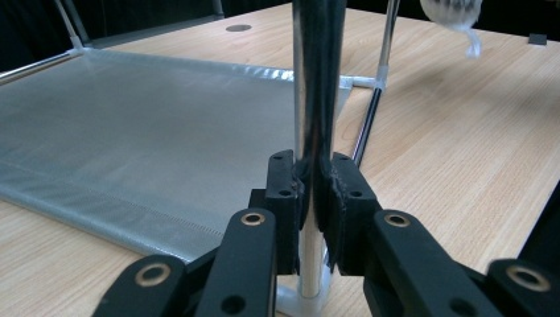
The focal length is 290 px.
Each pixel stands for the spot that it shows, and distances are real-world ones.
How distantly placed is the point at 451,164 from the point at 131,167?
10.10 inches

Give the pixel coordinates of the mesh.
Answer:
[145,132]

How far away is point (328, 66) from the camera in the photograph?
0.07 m

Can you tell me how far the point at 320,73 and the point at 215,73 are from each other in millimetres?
346

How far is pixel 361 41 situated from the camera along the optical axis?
45.7 cm

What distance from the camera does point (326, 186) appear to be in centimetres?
8.6

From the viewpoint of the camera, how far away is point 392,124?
268 mm

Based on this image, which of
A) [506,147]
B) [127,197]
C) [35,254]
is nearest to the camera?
[35,254]

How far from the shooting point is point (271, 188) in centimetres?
8.2

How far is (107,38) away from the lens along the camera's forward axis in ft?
4.97

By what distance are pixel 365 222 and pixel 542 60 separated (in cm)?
45.3

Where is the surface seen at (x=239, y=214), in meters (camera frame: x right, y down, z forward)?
(-0.010, 0.014, 0.073)

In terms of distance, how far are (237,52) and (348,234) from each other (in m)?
0.42

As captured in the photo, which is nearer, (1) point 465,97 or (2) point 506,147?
(2) point 506,147

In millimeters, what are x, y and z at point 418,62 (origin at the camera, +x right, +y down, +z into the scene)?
(183, -129, 380)

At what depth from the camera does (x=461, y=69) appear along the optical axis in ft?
1.18

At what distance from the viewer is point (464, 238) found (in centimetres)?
16.9

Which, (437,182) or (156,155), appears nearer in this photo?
(437,182)
